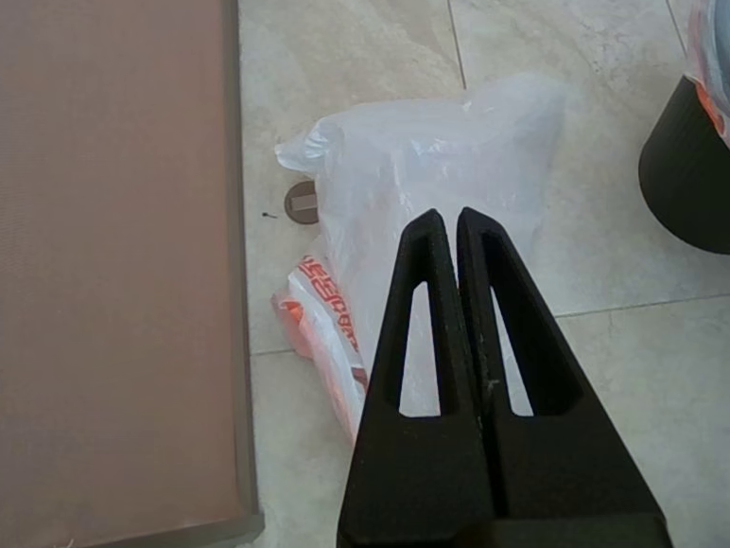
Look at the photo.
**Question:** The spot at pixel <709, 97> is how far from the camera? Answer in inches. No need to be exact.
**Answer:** 20 inches

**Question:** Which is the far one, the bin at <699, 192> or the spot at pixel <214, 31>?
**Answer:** the spot at pixel <214, 31>

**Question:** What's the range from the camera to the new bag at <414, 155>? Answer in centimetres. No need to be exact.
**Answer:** 59 centimetres

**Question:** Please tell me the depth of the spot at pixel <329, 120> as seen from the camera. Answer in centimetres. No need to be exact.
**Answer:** 64 centimetres

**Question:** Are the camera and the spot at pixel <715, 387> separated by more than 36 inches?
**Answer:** no

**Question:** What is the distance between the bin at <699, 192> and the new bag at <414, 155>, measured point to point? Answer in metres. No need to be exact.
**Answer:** 0.31 metres

